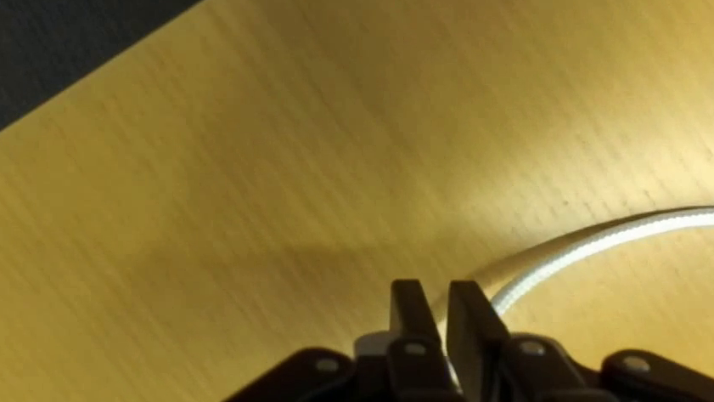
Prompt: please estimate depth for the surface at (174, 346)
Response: 21.9 cm

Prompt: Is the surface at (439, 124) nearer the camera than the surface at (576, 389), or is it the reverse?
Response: The surface at (576, 389)

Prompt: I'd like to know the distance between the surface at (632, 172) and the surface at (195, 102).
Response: 14.6 cm

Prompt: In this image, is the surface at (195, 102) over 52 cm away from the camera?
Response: No

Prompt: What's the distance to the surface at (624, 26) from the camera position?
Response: 20.4 cm

